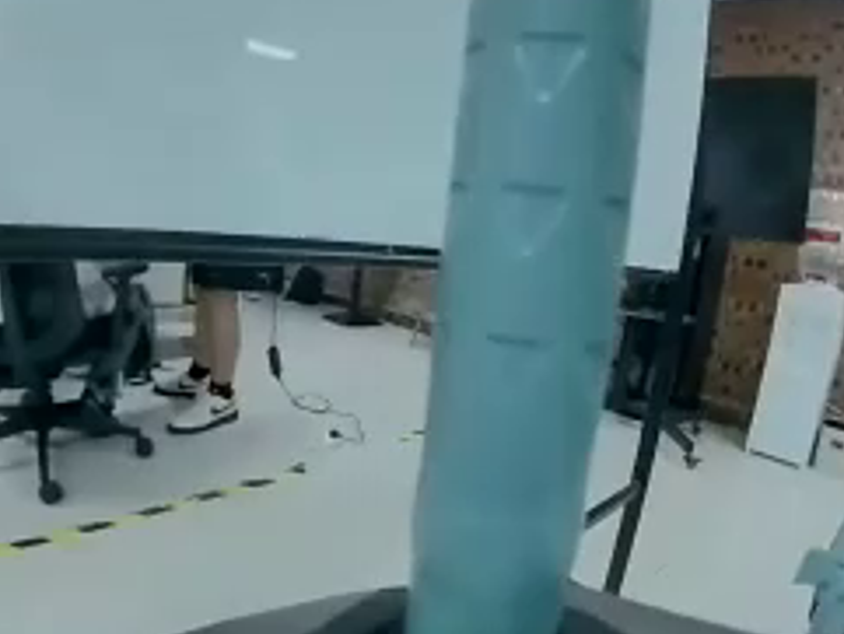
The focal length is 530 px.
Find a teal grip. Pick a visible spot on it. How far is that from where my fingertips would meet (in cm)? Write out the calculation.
Where the fingertips would meet: at (486, 572), depth ~ 11.0 cm
Teal grip: at (527, 317), depth ~ 6.6 cm
Ahead = object depth - fingertip depth = 6.6 - 11.0 = -4.4 cm
Right of the fingertips ~ 0.2 cm
Down from the fingertips ~ -5.5 cm
Total distance = sqrt(ahead**2 + right**2 + down**2) = sqrt((-4.4)**2 + 0.2**2 + (-5.5)**2) = 7.0 cm
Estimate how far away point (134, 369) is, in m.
2.278
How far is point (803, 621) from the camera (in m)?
1.173
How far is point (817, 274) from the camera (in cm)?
220.7
